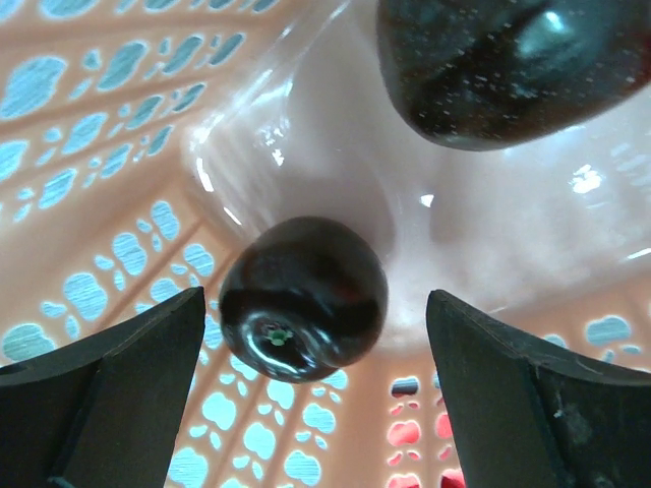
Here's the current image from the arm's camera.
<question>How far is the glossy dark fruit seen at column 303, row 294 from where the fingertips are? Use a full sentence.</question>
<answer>Right now, the glossy dark fruit seen at column 303, row 294 is 0.9cm from the gripper tips.</answer>
